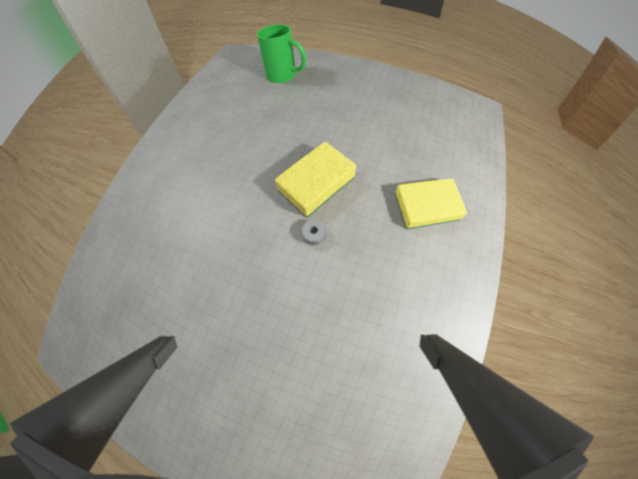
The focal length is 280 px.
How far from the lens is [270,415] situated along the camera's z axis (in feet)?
1.025

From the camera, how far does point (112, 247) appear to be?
0.408 m

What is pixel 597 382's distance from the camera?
2.681 feet

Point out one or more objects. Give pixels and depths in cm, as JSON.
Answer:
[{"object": "gear", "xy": [311, 228], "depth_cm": 39.3}, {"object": "mug", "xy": [279, 53], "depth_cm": 46.3}, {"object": "sponge", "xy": [315, 179], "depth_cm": 39.7}]

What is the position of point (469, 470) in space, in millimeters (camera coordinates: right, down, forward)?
(624, 960, 771)

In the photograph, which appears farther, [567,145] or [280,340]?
[567,145]

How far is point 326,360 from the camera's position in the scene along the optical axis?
13.32 inches

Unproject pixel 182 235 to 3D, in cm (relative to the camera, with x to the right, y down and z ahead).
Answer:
(-21.6, -0.7, 41.1)

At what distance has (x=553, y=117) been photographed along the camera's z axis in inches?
57.75

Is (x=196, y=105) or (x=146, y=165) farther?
(x=196, y=105)

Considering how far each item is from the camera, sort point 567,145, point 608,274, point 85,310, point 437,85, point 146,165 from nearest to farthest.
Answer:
point 85,310 < point 146,165 < point 437,85 < point 608,274 < point 567,145

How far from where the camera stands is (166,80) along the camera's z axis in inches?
55.29

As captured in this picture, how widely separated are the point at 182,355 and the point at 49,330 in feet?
1.108

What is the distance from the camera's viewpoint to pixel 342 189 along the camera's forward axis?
42.9 centimetres

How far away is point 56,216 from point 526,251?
2793 millimetres

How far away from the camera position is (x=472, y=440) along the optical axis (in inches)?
32.48

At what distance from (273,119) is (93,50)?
1.266 m

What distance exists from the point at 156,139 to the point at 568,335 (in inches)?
69.56
